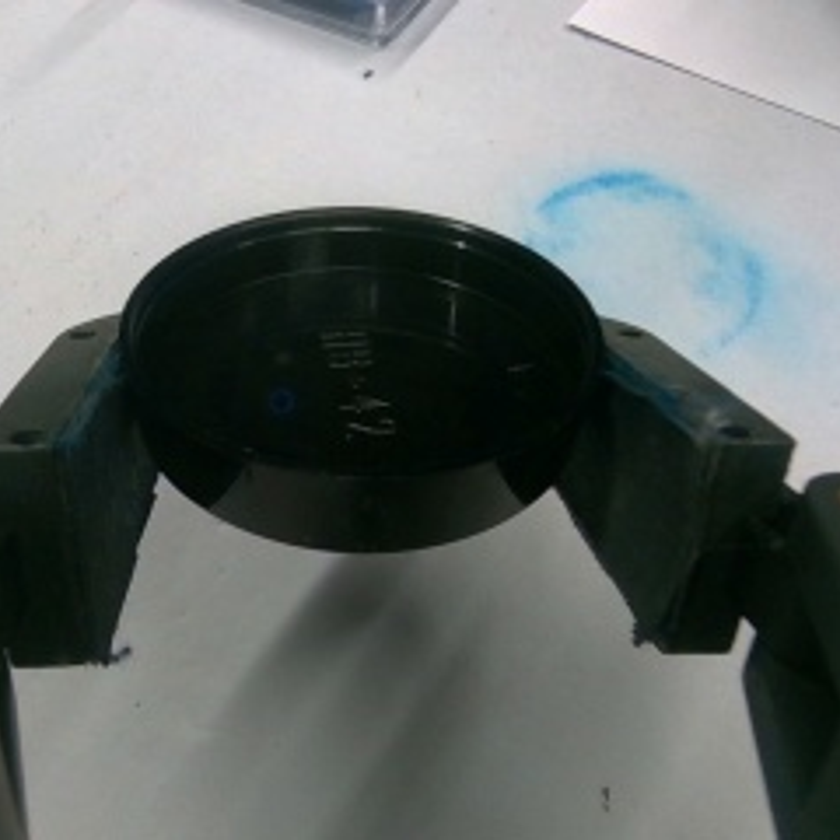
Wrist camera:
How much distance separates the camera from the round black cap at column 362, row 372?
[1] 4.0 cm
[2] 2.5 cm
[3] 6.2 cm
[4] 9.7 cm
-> [4]
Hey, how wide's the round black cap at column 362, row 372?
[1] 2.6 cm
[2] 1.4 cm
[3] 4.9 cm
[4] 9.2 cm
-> [3]
